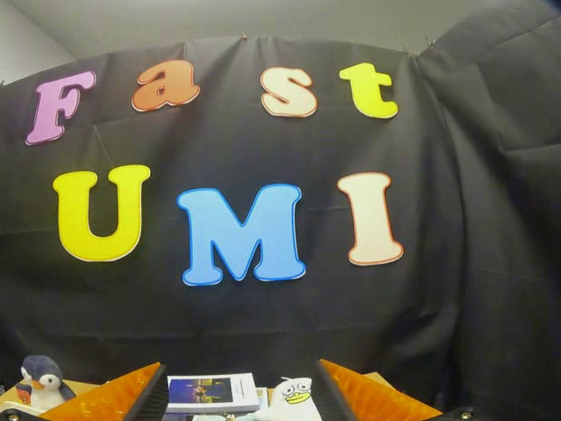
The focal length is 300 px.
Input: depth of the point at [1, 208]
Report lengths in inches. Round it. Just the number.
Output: 28
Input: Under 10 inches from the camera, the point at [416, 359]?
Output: No.
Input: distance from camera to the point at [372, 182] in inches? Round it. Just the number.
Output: 34
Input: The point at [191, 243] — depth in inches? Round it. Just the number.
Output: 31
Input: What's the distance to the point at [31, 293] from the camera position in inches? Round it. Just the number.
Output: 27
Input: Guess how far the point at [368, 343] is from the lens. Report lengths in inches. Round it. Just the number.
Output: 31
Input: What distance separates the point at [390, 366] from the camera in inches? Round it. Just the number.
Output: 31
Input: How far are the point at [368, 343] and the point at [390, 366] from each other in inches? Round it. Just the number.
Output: 5
